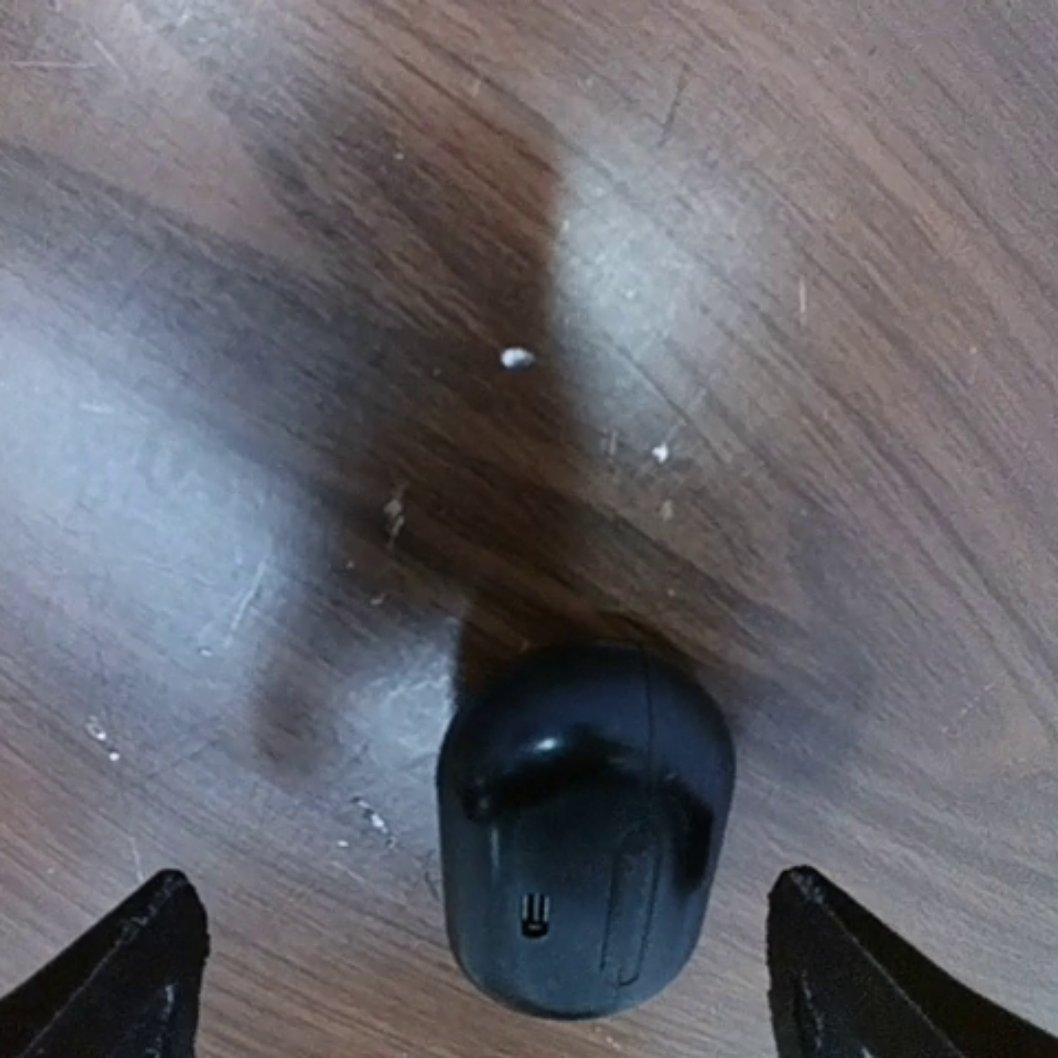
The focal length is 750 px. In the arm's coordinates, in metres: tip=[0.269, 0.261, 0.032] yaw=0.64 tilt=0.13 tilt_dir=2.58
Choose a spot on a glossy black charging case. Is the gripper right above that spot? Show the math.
Glossy black charging case: pixel (587, 770)
Where the gripper would land: (486, 924)
Error right in the image ≈ 0.013 m
Error up in the image ≈ 0.025 m
Image right, in the arm's axes = (cos(yaw), sin(yaw)) = (cos(0.64), sin(0.64)) = (0.802, 0.597)
Image up, in the arm's axes = (-sin(yaw), cos(yaw)) = (-0.597, 0.802)
Move = error right × image right + error up × image up = 0.013 × (0.802, 0.597) + 0.025 × (-0.597, 0.802) = (-0.004, 0.028) m
New position = tip + move = (0.269, 0.261) + (-0.004, 0.028) = (0.265, 0.289) m
Distance to move = √((-0.004)² + 0.028²) = 0.028 m
Lined up (within 0.02 m)? 0.028 ≥ 0.02, so no
